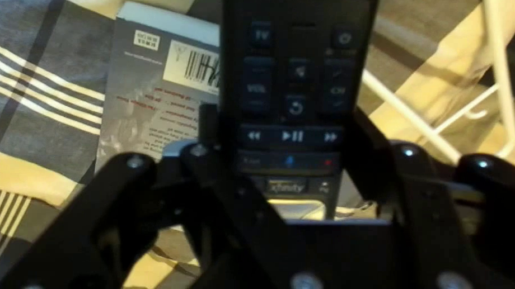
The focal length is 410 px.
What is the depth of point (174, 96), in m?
0.271
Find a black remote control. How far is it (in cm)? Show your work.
Pixel: (296, 25)
Edges: (221, 73), (355, 101)
Apparent size = √((355 - 221)² + (101 - 73)²) = 137 px
Real size ≈ 4.8 cm
Distance from the camera = focal length × real size / apparent size = 410 × 4.8 / 137 = 14.4 cm
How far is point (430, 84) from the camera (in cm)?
27.5
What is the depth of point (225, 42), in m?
0.141
